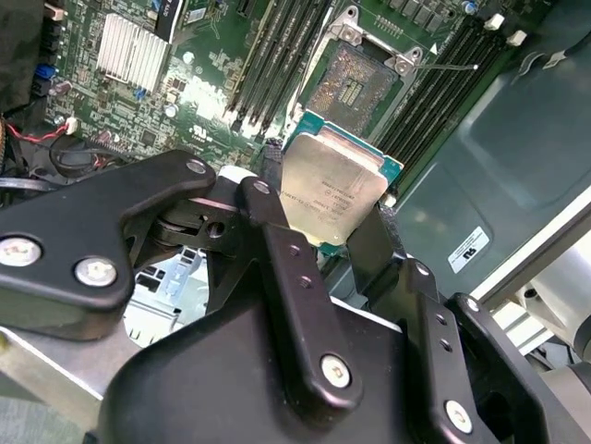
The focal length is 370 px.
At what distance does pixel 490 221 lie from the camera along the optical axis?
0.722 feet

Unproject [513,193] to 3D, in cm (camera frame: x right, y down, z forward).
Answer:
(12.9, -1.5, 21.2)

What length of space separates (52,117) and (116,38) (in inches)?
3.86

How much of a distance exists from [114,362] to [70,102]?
0.31 meters

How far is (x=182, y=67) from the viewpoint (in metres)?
0.28

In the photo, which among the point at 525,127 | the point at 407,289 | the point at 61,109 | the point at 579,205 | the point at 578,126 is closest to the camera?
the point at 407,289

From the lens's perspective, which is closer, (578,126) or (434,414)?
(434,414)

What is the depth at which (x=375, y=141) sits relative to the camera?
30.5cm

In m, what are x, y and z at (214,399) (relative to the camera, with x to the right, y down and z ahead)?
(-0.012, 0.027, 0.055)

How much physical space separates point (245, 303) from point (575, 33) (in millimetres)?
267

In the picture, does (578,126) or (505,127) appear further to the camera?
(505,127)

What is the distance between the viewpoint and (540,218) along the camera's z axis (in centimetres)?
18.2

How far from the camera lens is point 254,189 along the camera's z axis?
4.23 inches

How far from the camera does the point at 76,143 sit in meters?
0.32

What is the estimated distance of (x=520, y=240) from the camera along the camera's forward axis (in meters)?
0.19

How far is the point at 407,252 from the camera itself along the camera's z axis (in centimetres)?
28.9

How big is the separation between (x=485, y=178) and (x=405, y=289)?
16.9cm

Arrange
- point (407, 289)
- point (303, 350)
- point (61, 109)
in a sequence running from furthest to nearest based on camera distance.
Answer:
point (61, 109), point (407, 289), point (303, 350)

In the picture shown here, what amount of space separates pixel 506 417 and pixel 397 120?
244mm

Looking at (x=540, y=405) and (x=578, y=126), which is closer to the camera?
(x=540, y=405)

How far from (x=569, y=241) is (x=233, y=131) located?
241 mm

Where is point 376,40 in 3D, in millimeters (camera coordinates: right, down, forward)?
(59, -129, 261)

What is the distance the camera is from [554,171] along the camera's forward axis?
0.630 feet
